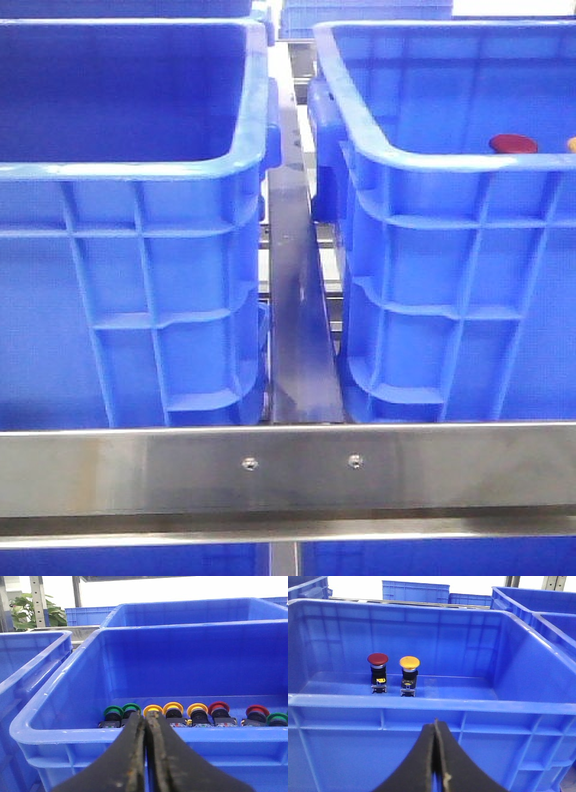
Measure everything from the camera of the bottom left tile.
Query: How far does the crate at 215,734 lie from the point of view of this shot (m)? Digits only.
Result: 0.169
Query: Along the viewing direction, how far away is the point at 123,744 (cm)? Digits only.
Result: 8.7
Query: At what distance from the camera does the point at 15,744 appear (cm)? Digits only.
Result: 27.7
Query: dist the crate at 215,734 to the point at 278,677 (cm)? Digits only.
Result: 38.6
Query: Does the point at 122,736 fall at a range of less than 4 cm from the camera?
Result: No
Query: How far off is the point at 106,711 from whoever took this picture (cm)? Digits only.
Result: 43.2
